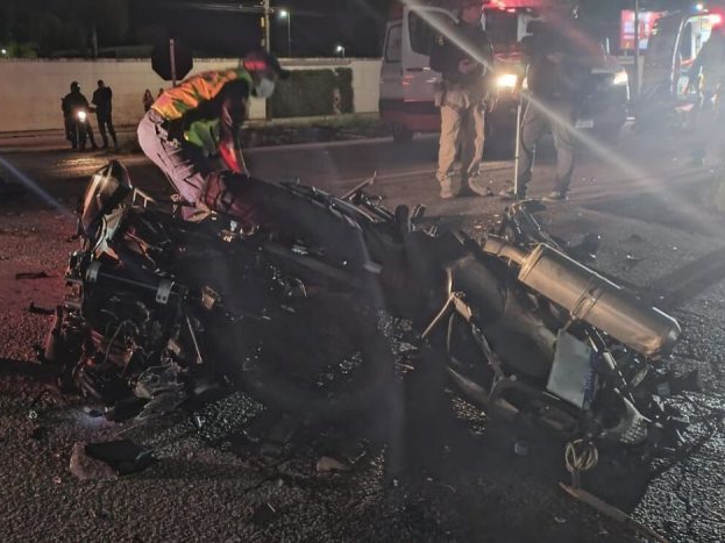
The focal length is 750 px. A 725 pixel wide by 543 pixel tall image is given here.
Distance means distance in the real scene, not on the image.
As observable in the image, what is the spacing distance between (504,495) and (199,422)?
4.88ft

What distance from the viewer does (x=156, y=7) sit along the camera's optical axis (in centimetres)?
4302

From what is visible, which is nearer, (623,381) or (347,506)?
(347,506)

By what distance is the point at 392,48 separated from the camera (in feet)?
49.4

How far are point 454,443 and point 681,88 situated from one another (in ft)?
56.1

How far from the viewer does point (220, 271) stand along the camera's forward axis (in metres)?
3.98

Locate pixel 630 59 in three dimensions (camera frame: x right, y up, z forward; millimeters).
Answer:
(5957, 4714, 16677)

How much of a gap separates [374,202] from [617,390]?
2729 mm

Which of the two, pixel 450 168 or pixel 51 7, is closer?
pixel 450 168

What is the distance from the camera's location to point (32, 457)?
3.27m

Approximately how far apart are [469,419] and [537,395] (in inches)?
16.8

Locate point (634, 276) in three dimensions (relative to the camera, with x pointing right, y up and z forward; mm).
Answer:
(2216, -38, 6097)

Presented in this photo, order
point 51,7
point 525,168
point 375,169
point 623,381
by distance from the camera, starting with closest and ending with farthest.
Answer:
point 623,381 → point 525,168 → point 375,169 → point 51,7

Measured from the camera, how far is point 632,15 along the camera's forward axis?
16.9 metres

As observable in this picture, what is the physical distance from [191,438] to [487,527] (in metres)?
1.43

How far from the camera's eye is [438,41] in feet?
31.0

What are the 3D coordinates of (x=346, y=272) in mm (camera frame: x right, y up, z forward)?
(-89, -6, 4058)

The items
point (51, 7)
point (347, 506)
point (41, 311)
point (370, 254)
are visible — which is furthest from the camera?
point (51, 7)

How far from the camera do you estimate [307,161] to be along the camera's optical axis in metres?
13.7

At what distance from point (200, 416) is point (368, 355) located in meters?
0.98

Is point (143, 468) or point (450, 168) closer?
point (143, 468)

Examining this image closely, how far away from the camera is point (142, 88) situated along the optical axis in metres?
28.0

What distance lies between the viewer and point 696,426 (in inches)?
143
